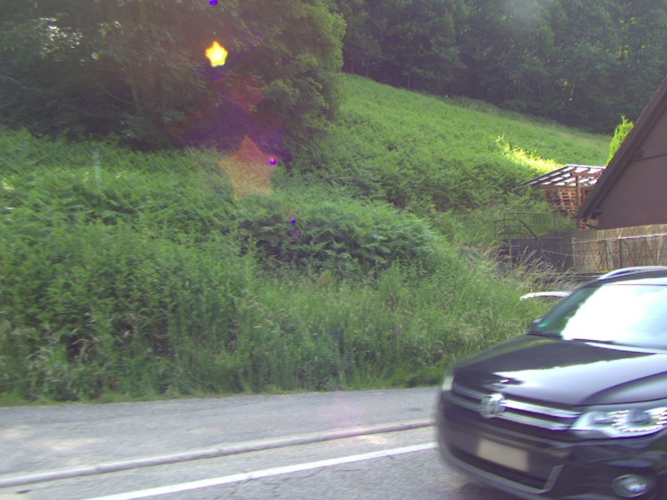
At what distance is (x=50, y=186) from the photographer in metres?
10.3

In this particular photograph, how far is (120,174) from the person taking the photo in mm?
10923

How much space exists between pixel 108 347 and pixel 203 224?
3.84 m

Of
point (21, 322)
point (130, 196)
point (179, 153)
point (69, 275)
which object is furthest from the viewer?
point (179, 153)

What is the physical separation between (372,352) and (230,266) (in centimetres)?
268

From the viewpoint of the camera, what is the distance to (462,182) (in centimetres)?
2195

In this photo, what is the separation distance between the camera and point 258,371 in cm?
767

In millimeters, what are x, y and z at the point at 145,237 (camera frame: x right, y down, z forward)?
(-3017, -198, 8535)

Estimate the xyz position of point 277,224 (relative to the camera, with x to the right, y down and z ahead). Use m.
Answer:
(-1.13, -0.48, 10.77)

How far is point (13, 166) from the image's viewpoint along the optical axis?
12428mm

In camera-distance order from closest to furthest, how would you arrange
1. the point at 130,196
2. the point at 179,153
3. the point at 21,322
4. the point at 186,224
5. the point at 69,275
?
the point at 21,322 → the point at 69,275 → the point at 186,224 → the point at 130,196 → the point at 179,153

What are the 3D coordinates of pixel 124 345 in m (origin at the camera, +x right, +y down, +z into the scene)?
(-2.86, 1.26, 7.21)

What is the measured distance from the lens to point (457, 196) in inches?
864

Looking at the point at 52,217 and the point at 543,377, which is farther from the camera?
the point at 52,217

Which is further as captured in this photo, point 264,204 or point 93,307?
point 264,204

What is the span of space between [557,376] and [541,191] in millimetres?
20766

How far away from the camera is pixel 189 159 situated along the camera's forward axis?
14175 mm

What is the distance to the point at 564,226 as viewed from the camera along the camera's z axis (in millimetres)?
21312

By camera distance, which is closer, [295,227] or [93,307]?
[93,307]

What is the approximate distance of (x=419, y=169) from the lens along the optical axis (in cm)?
2132

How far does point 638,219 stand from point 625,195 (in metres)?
0.95

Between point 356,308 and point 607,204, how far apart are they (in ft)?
47.8

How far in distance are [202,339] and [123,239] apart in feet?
7.39
